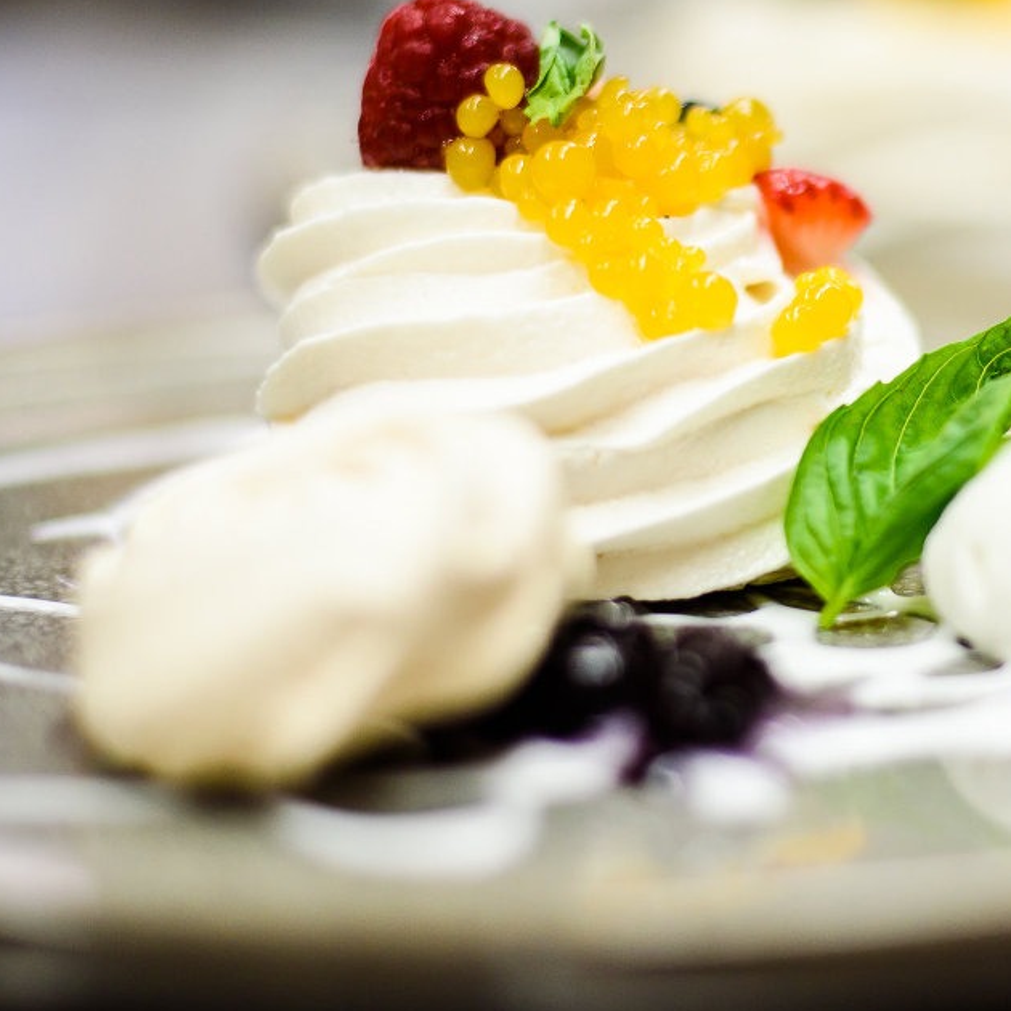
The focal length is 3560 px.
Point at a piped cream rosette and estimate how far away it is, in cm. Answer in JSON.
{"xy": [568, 363], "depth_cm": 39.5}
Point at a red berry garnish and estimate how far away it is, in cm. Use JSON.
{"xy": [432, 74], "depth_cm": 40.3}
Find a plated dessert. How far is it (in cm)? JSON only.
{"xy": [625, 453], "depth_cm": 39.1}
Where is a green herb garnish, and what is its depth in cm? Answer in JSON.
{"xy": [921, 450], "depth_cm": 38.4}
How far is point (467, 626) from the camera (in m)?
0.341
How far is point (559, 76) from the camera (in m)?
0.402
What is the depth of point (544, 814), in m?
0.326
